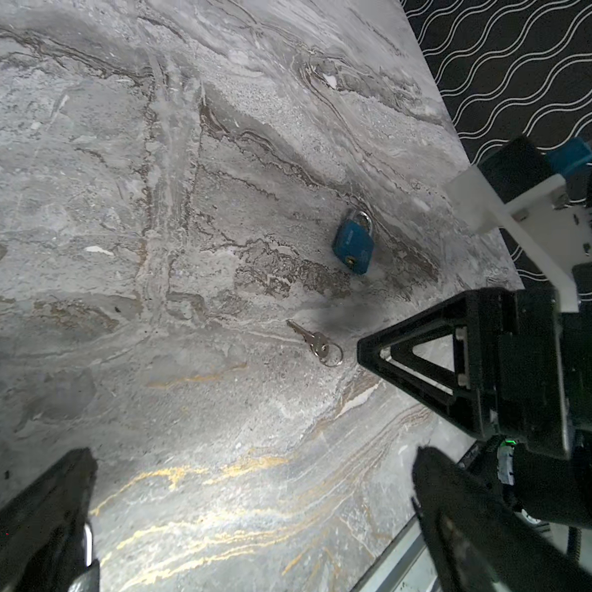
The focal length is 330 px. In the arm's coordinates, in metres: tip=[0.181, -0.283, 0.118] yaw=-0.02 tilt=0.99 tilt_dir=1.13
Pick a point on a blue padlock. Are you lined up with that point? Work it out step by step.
Blue padlock: pixel (354, 235)
Spot straight below the gripper: (145, 454)
Gap right in the picture ~ 0.164 m
Gap up in the picture ~ 0.165 m
Picture right, in the arm's axes = (cos(yaw), sin(yaw)) = (cos(-0.02), sin(-0.02)) = (1.000, -0.020)
Picture up, in the arm's axes = (-sin(yaw), cos(yaw)) = (0.020, 1.000)
Move = gap right * picture right + gap up * picture up = 0.164 * (1.000, -0.020) + 0.165 * (0.020, 1.000) = (0.167, 0.162) m
Goal = tip + move = (0.181, -0.283) + (0.167, 0.162) = (0.348, -0.121) m
Distance to move = sqrt(0.167**2 + 0.162**2) = 0.233 m
Lined up (within 0.02 m)? 0.233 >= 0.02, so no
